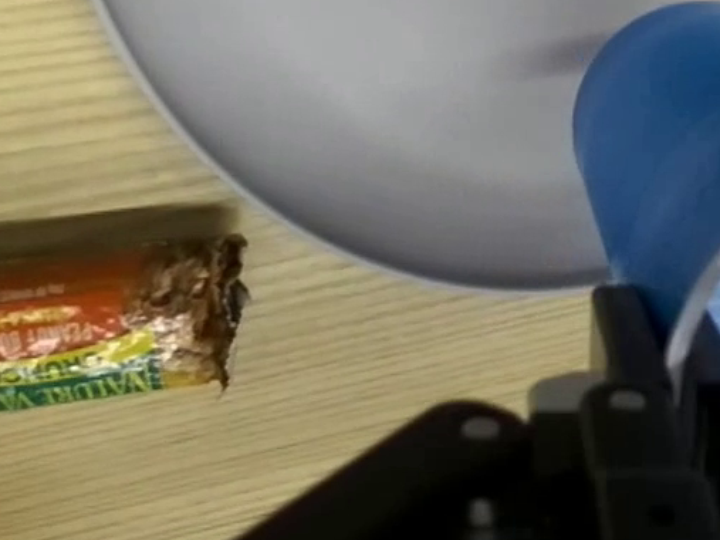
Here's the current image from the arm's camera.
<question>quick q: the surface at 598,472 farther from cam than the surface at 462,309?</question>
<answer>No</answer>
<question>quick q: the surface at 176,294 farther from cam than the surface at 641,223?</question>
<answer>Yes</answer>
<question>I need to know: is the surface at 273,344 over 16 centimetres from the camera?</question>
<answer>Yes</answer>
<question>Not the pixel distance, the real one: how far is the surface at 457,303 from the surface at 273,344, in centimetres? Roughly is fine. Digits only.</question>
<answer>6</answer>
